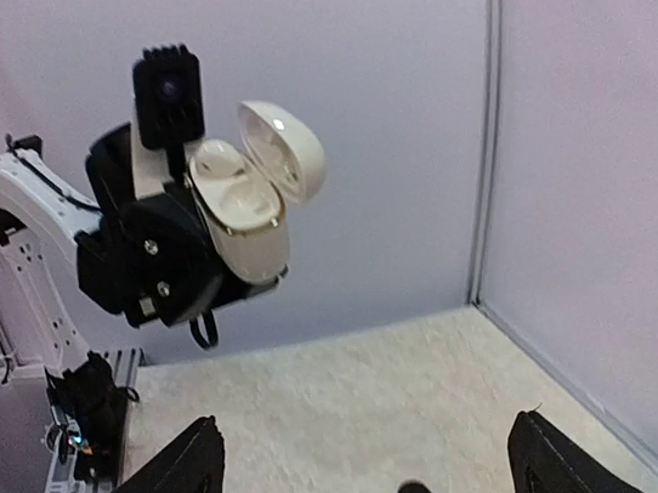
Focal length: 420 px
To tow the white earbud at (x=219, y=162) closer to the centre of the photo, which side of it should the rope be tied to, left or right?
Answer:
right
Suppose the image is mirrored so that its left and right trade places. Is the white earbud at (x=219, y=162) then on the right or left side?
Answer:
right
